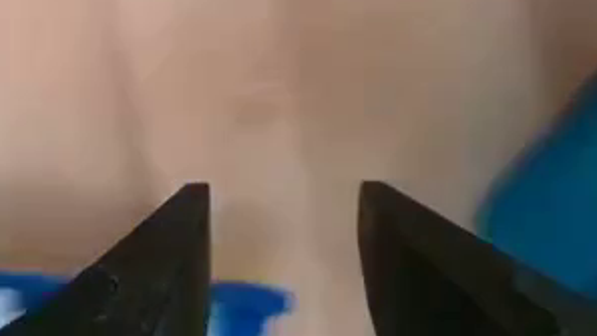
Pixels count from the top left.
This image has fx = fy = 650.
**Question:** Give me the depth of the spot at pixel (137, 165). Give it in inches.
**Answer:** ~7.6 inches.

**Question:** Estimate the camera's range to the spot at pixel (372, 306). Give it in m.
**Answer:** ~0.103 meters.

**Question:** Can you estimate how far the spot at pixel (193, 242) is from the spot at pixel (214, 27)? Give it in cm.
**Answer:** ~11.1 centimeters.

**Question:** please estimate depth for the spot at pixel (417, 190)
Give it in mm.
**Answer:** ~200 millimeters.

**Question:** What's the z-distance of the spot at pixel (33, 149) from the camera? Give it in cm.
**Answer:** ~18.9 centimeters.

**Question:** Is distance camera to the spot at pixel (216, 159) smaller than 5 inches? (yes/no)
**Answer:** No.

